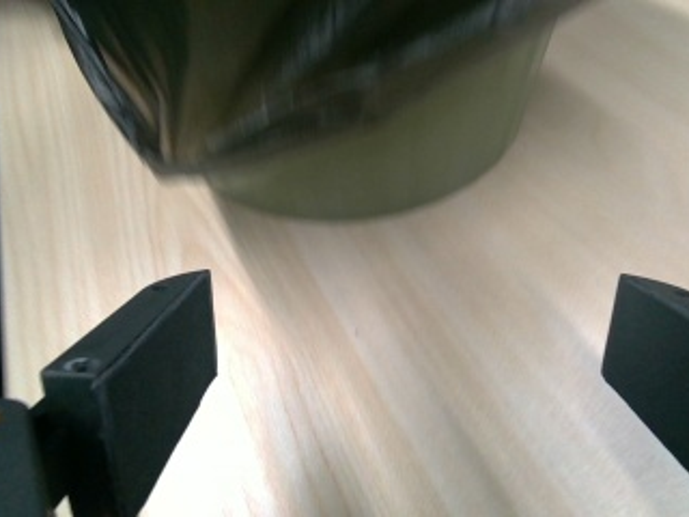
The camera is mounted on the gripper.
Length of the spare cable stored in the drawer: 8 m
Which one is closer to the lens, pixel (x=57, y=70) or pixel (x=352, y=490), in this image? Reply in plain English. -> Pixel (x=352, y=490) is nearer.
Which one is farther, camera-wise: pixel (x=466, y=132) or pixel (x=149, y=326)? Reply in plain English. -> Farther: pixel (x=466, y=132)
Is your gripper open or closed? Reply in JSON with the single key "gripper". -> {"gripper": "open"}
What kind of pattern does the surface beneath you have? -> Light wood grain
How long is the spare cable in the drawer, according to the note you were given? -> 8 m
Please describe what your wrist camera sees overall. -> You are above a pale surface with a wood-grain look. At the top is a rounded olive-green container, with dark, shiny plastic like a bin liner hanging over its side. Two black gripper fingers show at the left and right edges, with nothing between their tips but the bare surface.
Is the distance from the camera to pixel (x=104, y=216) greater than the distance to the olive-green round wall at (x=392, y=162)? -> yes
